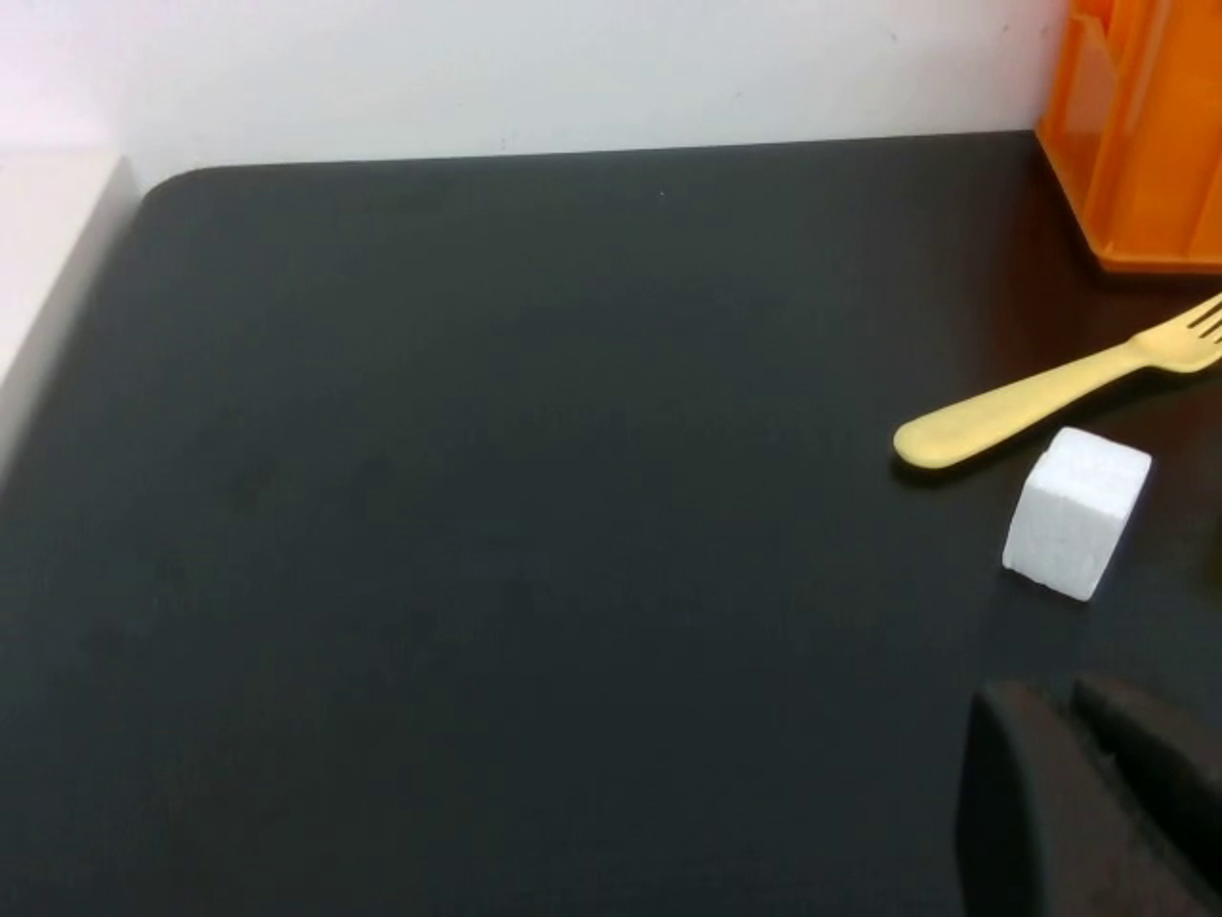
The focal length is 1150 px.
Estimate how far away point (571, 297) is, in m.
0.455
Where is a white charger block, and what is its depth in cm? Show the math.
Location: (1083, 486)
Endpoints: (1041, 584), (1103, 440)
Size in the image = √((1103 − 1041)² + (584 − 440)²) = 157 px
True size ≈ 4.5 cm
Depth = focal length × true size ÷ size in the image = 1150 × 4.5 ÷ 157 = 33.0 cm
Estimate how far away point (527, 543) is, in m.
0.354
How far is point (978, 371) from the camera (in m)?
0.408
